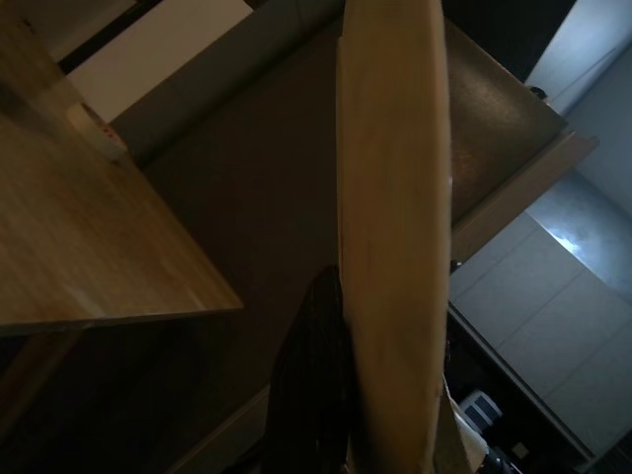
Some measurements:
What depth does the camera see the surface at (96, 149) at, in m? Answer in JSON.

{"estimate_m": 0.575}

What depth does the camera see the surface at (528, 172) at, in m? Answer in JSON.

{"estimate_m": 0.844}

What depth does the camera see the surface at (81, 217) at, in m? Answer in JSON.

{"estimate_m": 0.362}

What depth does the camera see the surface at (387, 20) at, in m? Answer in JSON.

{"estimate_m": 0.060}

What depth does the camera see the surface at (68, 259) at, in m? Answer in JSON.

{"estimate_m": 0.289}

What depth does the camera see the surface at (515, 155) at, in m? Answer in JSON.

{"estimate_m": 0.856}

